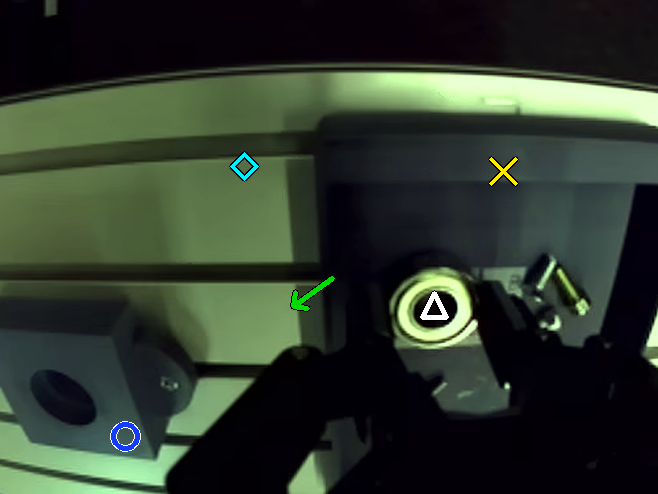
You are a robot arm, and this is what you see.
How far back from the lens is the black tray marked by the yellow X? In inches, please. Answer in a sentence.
The depth of the black tray marked by the yellow X is 5.4 inches.
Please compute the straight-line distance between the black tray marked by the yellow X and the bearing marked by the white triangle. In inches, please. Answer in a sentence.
The vector from the black tray marked by the yellow X to the bearing marked by the white triangle has a length of 2.4 inches.
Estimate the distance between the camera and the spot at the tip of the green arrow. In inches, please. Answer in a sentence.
The distance between the camera and the spot at the tip of the green arrow comes out to 7.8 inches.
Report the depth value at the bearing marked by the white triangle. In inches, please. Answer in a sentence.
From where the picture was taken, the bearing marked by the white triangle is about 7.0 inches away.
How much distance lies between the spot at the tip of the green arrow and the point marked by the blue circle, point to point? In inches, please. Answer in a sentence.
distance from the spot at the tip of the green arrow to the point marked by the blue circle is roughly 3.9 inches
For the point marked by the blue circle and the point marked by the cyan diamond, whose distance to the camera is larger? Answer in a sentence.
Ranking the point marked by the blue circle and the point marked by the cyan diamond by depth, the farther comes out as the point marked by the blue circle.
